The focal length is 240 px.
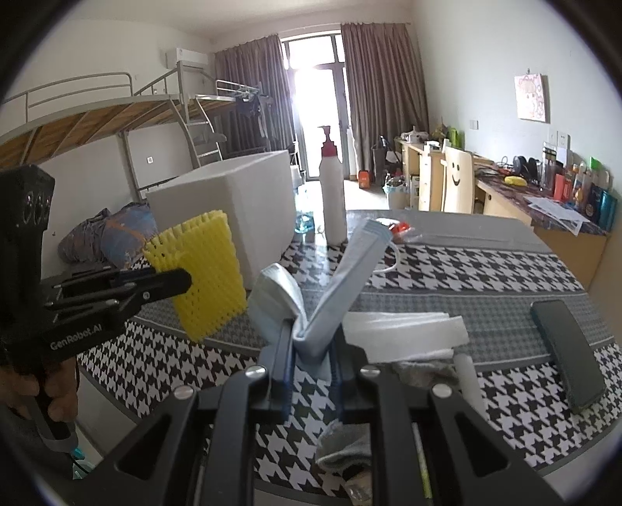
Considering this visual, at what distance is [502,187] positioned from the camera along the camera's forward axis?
2.238ft

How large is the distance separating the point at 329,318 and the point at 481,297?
0.862ft

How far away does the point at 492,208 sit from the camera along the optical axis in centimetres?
71.6

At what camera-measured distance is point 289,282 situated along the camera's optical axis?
0.443ft

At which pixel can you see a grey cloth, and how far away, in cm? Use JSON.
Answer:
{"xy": [342, 448], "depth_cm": 12.9}

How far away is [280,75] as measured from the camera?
9.315 feet

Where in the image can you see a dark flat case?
[568,350]

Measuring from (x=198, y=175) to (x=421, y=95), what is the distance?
378.5 centimetres

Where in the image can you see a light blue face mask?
(331,288)

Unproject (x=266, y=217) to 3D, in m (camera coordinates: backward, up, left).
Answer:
(-0.319, 0.065, 0.061)

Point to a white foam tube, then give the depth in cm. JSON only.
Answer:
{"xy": [469, 378], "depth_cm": 15.6}

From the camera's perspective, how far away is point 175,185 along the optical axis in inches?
10.38

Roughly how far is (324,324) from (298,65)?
4272 mm

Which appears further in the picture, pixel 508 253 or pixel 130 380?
pixel 508 253

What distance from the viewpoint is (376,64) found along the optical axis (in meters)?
2.531

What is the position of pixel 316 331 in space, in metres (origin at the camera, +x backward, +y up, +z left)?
(-0.102, -0.029, -0.002)

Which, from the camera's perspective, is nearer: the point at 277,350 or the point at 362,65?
the point at 277,350

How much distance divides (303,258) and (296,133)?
3705mm

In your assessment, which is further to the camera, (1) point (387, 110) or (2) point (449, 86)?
(1) point (387, 110)

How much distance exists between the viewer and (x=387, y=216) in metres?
0.494

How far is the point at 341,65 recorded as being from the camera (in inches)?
108.43
